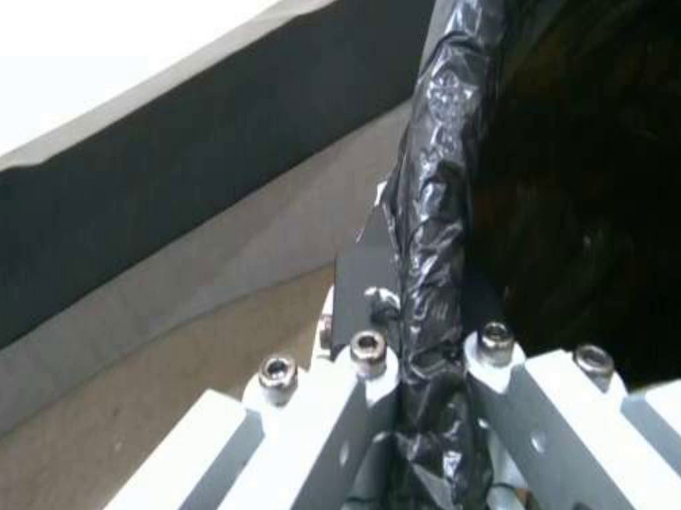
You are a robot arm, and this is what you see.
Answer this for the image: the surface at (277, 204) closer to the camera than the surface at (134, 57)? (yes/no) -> no
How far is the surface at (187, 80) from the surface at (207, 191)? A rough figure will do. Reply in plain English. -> Estimated: 94 mm.
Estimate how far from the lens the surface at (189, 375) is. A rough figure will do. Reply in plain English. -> Approximately 580 mm.
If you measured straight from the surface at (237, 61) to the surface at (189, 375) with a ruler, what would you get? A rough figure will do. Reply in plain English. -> Approximately 327 mm.
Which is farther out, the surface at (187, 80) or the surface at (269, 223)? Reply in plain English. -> The surface at (269, 223) is more distant.
